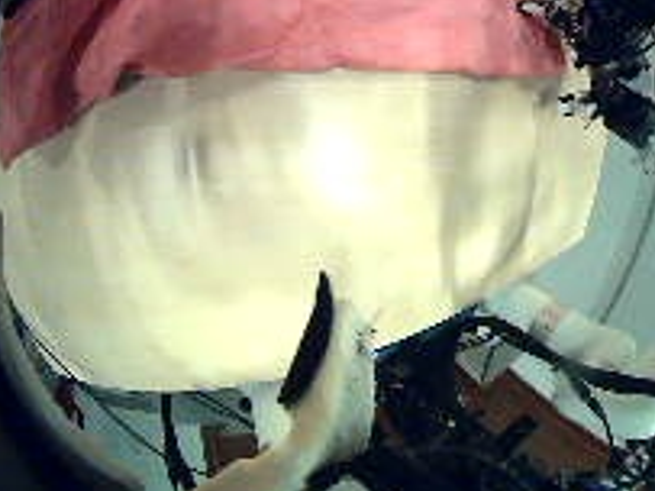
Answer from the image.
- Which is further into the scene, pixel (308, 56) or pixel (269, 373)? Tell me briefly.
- Checking pixel (308, 56) against pixel (269, 373), the farther from the camera turns out to be pixel (269, 373).
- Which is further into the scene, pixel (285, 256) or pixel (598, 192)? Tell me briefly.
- Checking pixel (285, 256) against pixel (598, 192), the farther from the camera turns out to be pixel (598, 192).
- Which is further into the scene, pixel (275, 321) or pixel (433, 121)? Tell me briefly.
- Checking pixel (275, 321) against pixel (433, 121), the farther from the camera turns out to be pixel (275, 321).
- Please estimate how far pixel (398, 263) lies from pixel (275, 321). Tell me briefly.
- A straight line from pixel (398, 263) to pixel (275, 321) would be 14.6 cm long.
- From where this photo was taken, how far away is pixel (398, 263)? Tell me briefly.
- From where the picture was taken, pixel (398, 263) is about 27.3 cm away.
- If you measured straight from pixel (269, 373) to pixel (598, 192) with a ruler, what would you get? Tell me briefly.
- As the crow flies, pixel (269, 373) to pixel (598, 192) is 126.1 cm.
